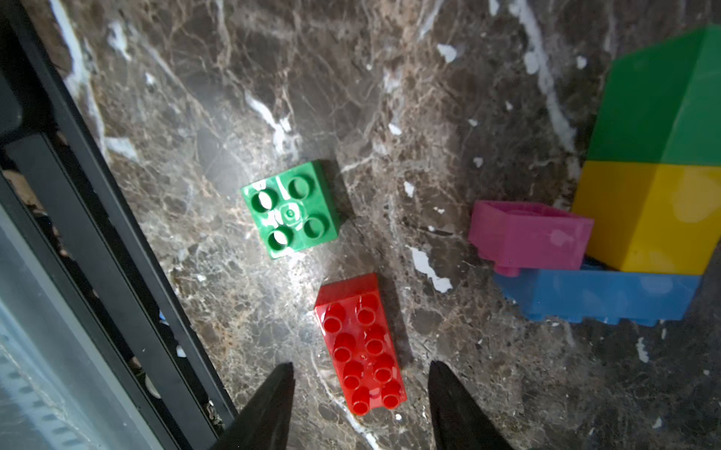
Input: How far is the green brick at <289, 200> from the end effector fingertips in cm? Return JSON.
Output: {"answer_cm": 6.8}
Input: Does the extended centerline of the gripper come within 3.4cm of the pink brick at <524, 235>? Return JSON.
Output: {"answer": false}
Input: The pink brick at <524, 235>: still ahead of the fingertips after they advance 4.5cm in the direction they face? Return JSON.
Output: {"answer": false}
